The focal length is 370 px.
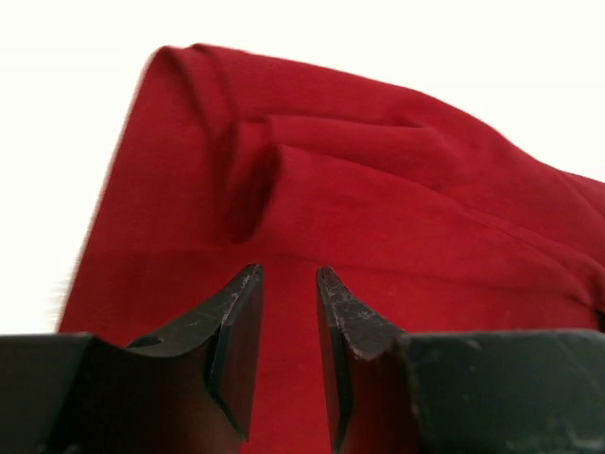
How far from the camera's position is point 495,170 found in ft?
0.799

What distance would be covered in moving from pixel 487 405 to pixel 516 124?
0.299 metres

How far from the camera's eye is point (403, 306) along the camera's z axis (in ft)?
0.770

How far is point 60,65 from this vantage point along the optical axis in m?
0.145

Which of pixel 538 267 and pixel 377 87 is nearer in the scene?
pixel 377 87

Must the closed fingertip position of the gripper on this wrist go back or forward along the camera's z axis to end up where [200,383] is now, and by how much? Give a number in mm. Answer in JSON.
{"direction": "back", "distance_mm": 83}

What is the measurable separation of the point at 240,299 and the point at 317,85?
0.121 meters

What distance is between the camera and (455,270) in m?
0.244

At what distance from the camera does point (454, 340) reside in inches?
1.36

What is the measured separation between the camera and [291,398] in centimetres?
19.9

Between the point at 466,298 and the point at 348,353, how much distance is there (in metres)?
0.225

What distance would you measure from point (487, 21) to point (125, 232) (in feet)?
0.887

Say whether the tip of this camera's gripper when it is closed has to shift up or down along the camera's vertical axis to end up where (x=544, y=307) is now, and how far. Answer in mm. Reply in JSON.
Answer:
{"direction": "down", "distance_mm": 46}

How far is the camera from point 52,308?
0.149m

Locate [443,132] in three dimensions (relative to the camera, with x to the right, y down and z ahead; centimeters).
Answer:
(8.1, -5.8, 21.6)

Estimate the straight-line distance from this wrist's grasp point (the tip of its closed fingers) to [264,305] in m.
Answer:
0.045

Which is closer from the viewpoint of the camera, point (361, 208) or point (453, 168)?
point (361, 208)

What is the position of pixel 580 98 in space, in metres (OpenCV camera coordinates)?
(0.236, -0.114, 0.313)

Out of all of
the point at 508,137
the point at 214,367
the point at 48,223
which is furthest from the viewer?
the point at 508,137

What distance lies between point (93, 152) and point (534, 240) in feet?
0.956

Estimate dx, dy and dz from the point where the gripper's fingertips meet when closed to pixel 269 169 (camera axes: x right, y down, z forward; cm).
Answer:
(-1.0, -4.4, 1.6)

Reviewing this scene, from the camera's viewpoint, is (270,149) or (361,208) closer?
(270,149)

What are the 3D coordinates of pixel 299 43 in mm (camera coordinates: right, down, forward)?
(-3, -98, 192)

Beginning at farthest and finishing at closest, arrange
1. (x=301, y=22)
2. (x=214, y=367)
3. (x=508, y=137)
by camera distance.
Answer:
(x=508, y=137) → (x=301, y=22) → (x=214, y=367)

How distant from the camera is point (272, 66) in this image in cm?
17.1

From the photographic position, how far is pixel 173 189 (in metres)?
0.159

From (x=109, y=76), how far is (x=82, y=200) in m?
0.053
